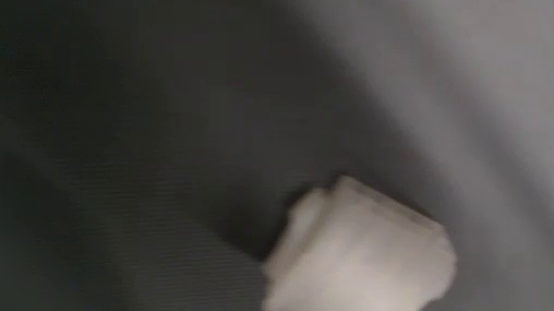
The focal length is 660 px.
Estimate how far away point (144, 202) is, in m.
0.117
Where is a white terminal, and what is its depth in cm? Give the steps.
Location: (357, 262)
Endpoints: (283, 233), (428, 301)
Span in pixels = √((428 - 283)² + (301 - 233)²) = 160 px
Actual span ≈ 3.0 cm
Distance = focal length · actual span / span in pixels = 660 · 3.0 / 160 = 12.4 cm
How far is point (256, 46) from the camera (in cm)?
10.7
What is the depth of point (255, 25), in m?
0.106
